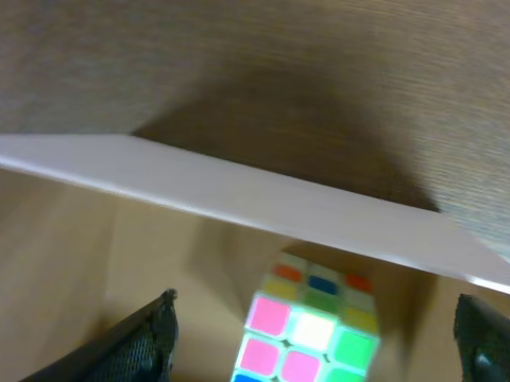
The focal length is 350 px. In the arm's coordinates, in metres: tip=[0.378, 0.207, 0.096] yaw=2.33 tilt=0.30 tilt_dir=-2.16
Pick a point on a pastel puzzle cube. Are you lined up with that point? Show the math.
Pastel puzzle cube: at (311, 340)
Spot straight below the gripper: (320, 225)
Offset right in the picture ~ -0.001 m
Offset up in the picture ~ -0.036 m
Picture right, in the arm's axes = (cos(yaw), sin(yaw)) = (cos(2.33), sin(2.33)) = (-0.688, 0.725)
Picture up, in the arm's axes = (-sin(yaw), cos(yaw)) = (-0.725, -0.688)
Move = offset right * picture right + offset up * picture up = -0.001 * (-0.688, 0.725) + (-0.036) * (-0.725, -0.688) = (0.027, 0.024) m
New position = tip + move = (0.378, 0.207) + (0.027, 0.024) = (0.405, 0.231) m
Distance to move = sqrt(0.027**2 + 0.024**2) = 0.036 m
Lined up (within 0.02 m)? 0.036 >= 0.02, so no
